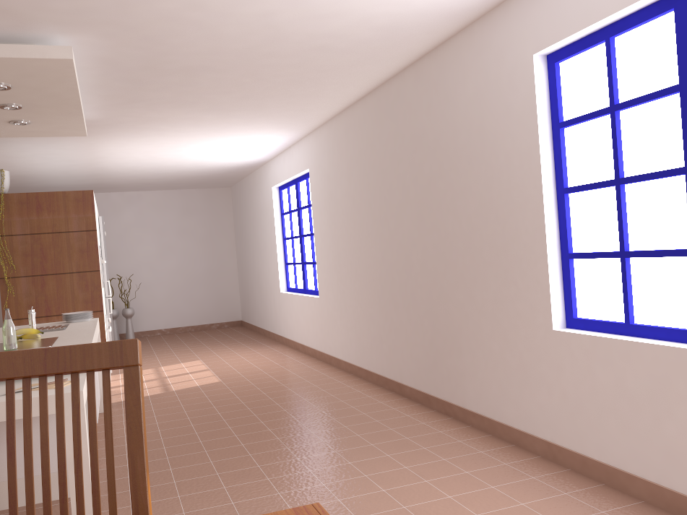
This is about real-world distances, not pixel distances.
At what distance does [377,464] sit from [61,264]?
161 inches

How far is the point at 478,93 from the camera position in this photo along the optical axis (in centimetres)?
383

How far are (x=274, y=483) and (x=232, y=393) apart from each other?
246cm

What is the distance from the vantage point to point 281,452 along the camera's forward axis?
3.92 m

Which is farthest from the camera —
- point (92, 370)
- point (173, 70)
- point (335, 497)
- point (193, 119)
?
point (193, 119)

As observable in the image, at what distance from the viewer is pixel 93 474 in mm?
1274

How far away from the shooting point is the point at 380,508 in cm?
296

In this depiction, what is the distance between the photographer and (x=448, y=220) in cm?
428

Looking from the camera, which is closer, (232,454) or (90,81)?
(232,454)

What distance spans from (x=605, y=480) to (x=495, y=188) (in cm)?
165

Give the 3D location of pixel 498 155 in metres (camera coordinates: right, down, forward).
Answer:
(0.89, -0.58, 3.69)

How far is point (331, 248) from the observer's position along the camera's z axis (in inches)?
259

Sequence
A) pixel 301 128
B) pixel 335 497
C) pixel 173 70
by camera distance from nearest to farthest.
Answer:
pixel 335 497 < pixel 173 70 < pixel 301 128

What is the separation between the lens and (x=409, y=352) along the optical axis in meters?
5.00

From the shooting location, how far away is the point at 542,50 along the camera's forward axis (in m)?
3.26

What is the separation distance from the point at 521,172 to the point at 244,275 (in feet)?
26.1

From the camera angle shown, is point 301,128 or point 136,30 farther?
point 301,128

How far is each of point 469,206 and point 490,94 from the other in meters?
0.70

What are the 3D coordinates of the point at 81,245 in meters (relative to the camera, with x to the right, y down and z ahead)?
(-2.57, -0.11, 6.26)

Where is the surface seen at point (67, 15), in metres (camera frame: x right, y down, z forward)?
(-1.39, -1.22, 3.22)

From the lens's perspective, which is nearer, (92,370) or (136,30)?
(92,370)

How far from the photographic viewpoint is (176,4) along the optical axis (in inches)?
126

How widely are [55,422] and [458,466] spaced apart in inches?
85.5
